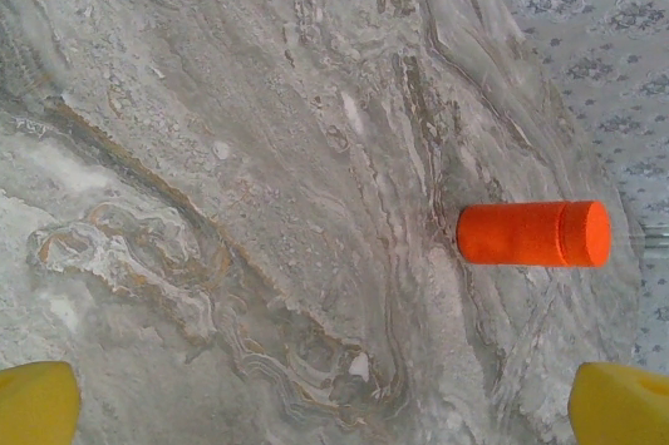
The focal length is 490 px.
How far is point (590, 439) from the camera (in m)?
0.087
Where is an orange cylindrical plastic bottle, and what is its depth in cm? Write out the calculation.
Pixel: (549, 235)
Opposite edges: (534, 202), (534, 265)
Size in pixels = 265 - 202 = 63 px
Physical size ≈ 5.0 cm
Depth = focal length × physical size / size in pixels = 490 × 5.0 / 63 = 38.9 cm
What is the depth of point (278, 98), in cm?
30.9
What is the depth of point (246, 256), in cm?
28.6
